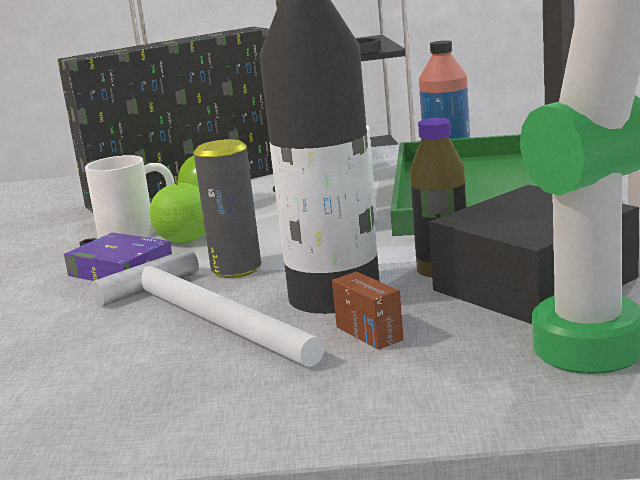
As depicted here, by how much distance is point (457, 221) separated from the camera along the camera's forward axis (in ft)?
2.88

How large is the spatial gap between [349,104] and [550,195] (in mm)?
226

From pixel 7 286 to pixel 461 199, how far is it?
0.49 m

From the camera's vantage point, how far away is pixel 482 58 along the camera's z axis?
4.47m

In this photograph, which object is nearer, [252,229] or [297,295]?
[297,295]

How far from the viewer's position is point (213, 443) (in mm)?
687

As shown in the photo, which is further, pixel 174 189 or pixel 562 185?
pixel 174 189

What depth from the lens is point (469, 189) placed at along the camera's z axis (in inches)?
46.69

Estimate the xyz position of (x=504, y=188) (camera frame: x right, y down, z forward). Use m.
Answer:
(0.224, -0.062, 1.175)

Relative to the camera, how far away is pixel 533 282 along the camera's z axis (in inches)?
31.58

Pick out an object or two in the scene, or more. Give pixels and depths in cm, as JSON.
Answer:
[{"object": "box", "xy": [368, 310], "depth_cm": 79.7}, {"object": "hammer", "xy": [207, 305], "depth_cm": 87.5}]

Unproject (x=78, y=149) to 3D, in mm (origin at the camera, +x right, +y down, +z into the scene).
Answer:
(-310, -116, 1244)

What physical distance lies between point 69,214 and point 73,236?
0.328ft

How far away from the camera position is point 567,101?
680 mm

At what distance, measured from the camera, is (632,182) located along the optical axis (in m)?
0.96

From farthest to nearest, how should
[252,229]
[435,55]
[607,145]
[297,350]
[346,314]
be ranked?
[435,55] → [252,229] → [346,314] → [297,350] → [607,145]

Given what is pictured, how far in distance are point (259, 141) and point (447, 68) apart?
0.27m

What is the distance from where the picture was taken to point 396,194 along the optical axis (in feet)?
3.63
